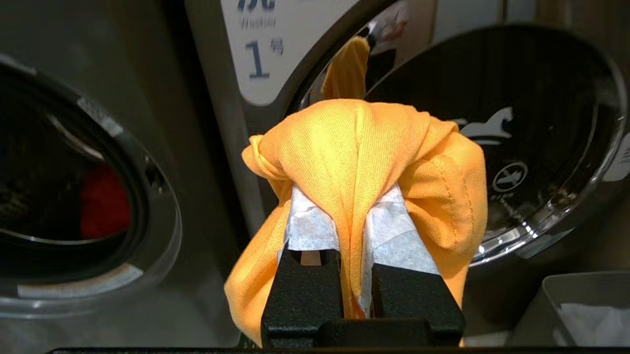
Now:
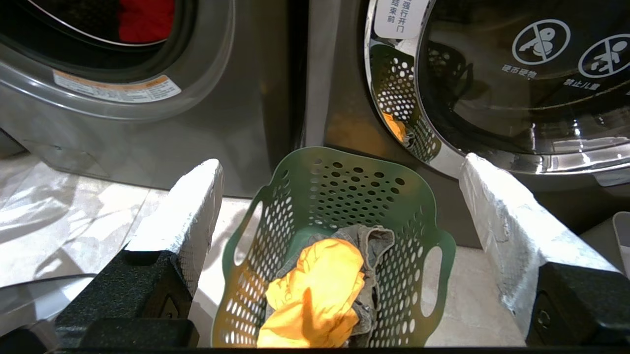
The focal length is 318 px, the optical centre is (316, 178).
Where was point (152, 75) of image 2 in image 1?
[116, 266]
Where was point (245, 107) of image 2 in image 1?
[206, 272]
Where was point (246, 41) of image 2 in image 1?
[195, 224]
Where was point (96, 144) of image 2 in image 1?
[61, 341]
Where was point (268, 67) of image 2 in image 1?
[218, 236]
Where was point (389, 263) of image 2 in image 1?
out of view
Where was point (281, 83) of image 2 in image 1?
[233, 245]
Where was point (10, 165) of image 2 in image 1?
out of view
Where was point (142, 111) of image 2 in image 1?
[109, 299]
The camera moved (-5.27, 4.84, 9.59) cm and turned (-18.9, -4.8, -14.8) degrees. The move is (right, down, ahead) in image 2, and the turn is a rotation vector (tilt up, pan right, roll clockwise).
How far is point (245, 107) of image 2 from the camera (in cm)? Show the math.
Same point in image 1: (206, 272)
Lens distortion: small
Without the rotation = (206, 272) rotated by (18.9, 4.8, 14.8) degrees = (231, 139)
Parallax in y = 139 − 107 = 32 px
Pixels from centre = 139 − 178 = -39 px
Depth = (focal length × move down − pixels from centre × move ahead) ÷ parallax = (318 × 4.84 − (-39) × 9.59) ÷ 32 = (1539.12 − (-374.01)) ÷ 32 = 1913.13 ÷ 32 = 59.8 cm
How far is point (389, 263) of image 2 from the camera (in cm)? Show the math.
Same point in image 1: out of view, so can't triangulate
Depth by eye ≈ 70.6 cm
